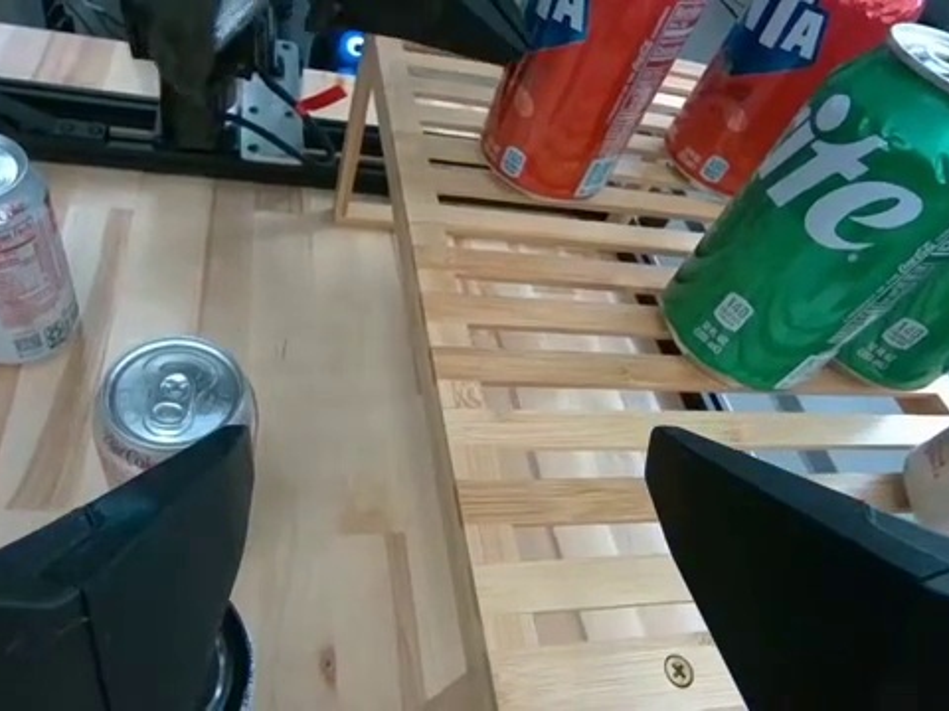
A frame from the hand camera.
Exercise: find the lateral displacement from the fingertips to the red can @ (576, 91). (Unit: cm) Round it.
Right by 5 centimeters
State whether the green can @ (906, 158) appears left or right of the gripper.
Right
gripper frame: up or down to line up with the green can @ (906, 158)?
Up
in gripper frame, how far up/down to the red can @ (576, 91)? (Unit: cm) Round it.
Up by 6 centimeters
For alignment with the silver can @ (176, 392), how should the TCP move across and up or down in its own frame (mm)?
Left by 101 millimeters, then down by 49 millimeters
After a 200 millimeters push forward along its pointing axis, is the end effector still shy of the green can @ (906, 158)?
No
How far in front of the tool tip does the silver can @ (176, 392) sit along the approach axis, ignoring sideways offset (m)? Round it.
0.13 meters
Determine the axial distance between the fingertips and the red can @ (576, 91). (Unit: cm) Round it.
17 centimeters
